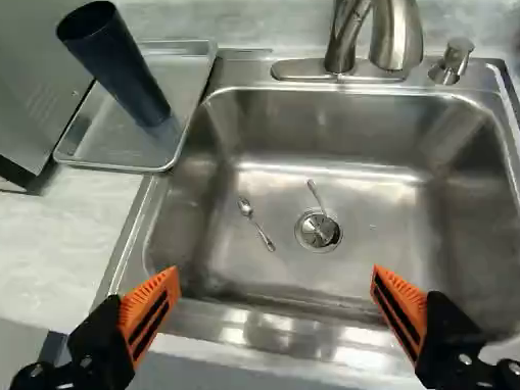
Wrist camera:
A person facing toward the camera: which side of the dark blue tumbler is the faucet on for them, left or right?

left

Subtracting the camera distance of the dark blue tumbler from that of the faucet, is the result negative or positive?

negative

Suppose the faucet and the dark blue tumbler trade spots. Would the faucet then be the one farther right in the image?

no

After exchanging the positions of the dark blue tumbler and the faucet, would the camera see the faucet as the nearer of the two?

no

